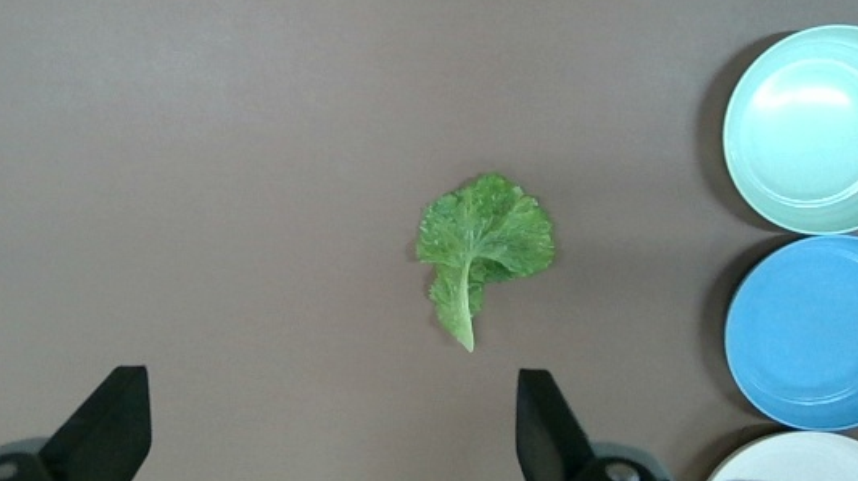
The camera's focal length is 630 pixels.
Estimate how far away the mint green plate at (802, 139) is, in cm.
59.9
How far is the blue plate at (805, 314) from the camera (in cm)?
64.0
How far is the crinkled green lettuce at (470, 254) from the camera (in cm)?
63.0
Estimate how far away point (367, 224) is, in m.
0.632
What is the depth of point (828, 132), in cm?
60.0
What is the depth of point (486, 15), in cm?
60.8
